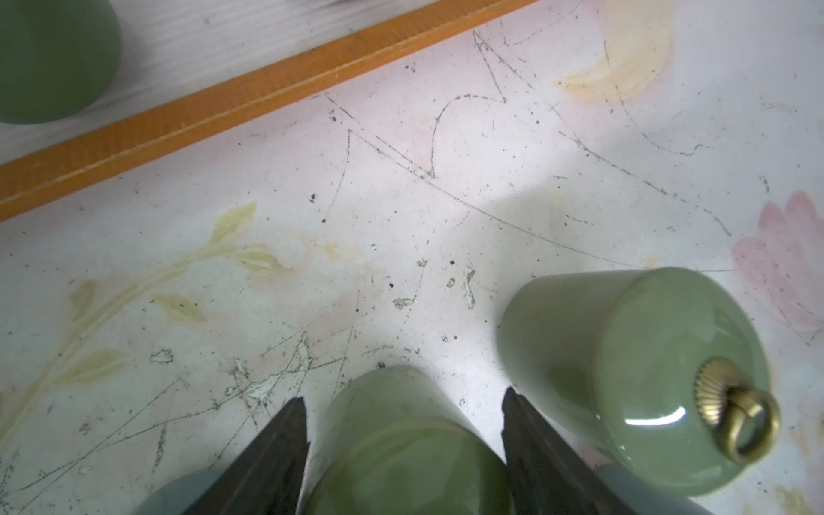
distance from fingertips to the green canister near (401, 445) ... 1 centimetre.
